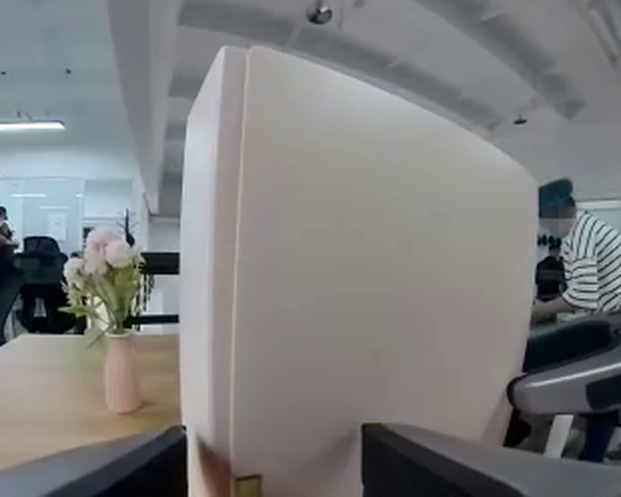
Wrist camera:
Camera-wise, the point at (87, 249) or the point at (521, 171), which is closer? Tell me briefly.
The point at (521, 171) sits closer.
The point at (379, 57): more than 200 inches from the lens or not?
nope
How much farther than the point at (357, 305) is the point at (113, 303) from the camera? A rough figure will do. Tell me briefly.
Around 12 inches, I think.
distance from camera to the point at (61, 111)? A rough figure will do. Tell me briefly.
Estimated at 152 inches.
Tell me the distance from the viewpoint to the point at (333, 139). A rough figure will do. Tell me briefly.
Approximately 4 inches.
